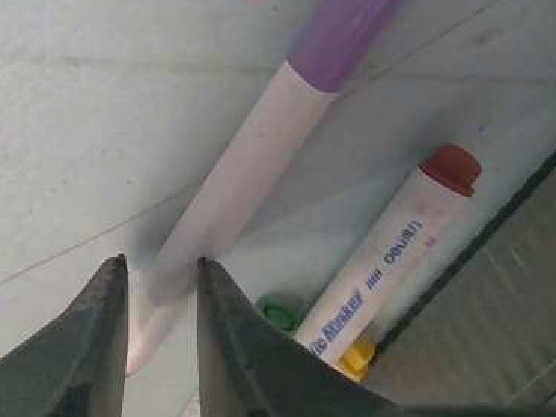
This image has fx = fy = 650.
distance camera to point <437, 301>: 17.4 cm.
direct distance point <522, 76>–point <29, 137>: 10.6 cm.
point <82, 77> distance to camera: 12.6 cm.
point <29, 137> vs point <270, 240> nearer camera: Point <29, 137>.
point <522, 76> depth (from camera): 14.8 cm.
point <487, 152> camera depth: 15.8 cm.
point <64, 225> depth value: 14.5 cm.
